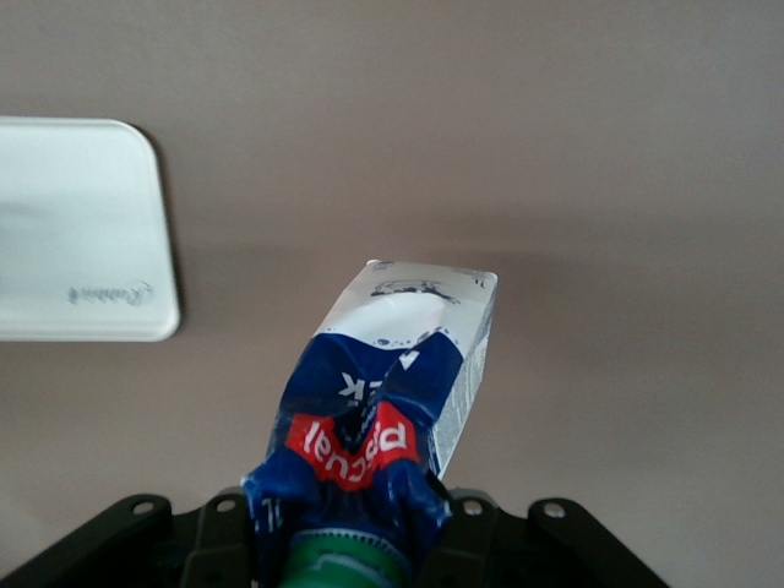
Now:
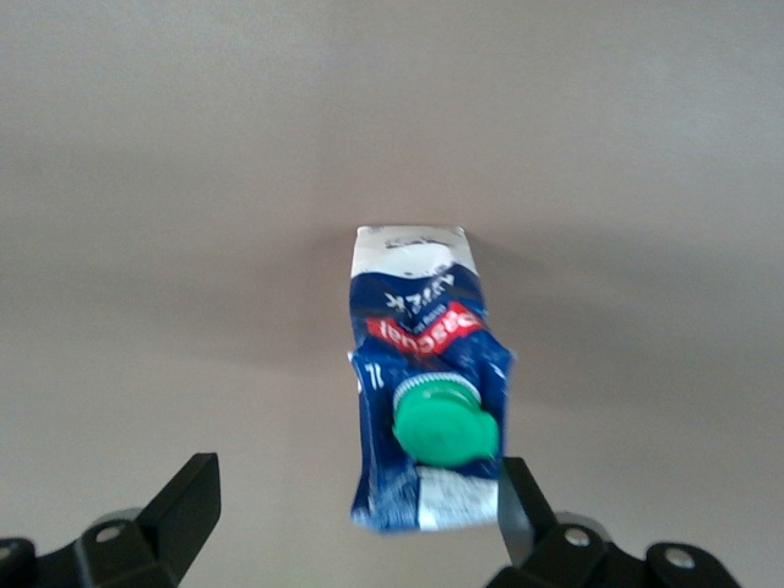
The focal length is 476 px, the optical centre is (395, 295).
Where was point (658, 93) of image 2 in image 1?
[721, 102]
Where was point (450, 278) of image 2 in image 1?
moved
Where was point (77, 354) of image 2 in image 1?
[306, 336]
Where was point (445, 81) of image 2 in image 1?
[577, 111]
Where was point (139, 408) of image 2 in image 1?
hidden
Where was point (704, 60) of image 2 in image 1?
[752, 77]
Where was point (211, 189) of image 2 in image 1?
[413, 202]
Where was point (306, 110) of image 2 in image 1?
[482, 141]
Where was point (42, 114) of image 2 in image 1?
[294, 163]
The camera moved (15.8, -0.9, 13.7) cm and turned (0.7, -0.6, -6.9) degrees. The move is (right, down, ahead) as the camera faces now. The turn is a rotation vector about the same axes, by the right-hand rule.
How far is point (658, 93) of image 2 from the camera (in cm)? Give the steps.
In image 1: (721, 102)
Lens distortion: small
Corrected for the turn = (721, 102) rotated by (-0.7, 0.6, 6.9) degrees = (748, 148)
Disparity in x = 748 − 658 = 90 px
Pixels from centre = 748 − 395 = 353 px
Depth = (focal length × move right − pixels from centre × move ahead) / disparity = (476 × 15.8 − 353 × 13.7) / 90 = (7520.8 − 4836.1) / 90 = 2684.7 / 90 = 29.8 cm
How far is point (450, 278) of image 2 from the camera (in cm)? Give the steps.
In image 1: it moved, so can't triangulate
Estimated depth ≈ 20.4 cm
